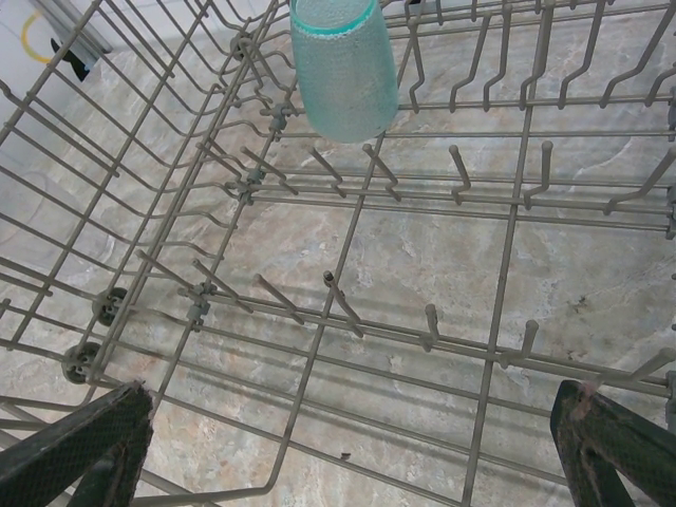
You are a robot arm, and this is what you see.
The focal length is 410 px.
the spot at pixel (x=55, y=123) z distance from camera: 25.1in
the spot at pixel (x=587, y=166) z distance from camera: 11.9in
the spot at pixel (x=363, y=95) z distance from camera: 11.3in
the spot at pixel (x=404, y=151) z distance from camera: 14.4in
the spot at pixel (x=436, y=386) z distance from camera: 10.6in
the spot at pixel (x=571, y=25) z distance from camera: 14.5in
